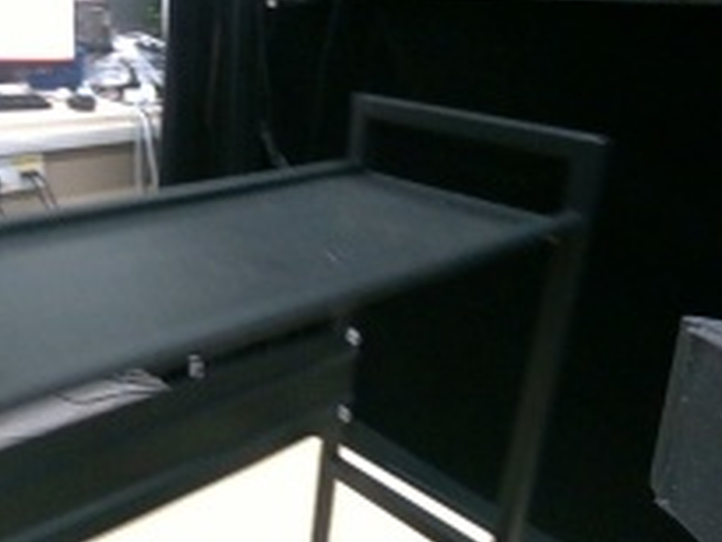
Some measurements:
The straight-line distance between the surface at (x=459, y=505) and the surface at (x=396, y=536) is 3.3 inches.
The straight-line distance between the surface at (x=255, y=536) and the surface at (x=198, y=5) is 40.4 inches.
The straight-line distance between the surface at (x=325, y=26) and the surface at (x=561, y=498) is 32.9 inches.
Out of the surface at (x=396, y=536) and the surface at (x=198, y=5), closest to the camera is the surface at (x=396, y=536).
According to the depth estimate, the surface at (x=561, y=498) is 45.2 inches from the camera.
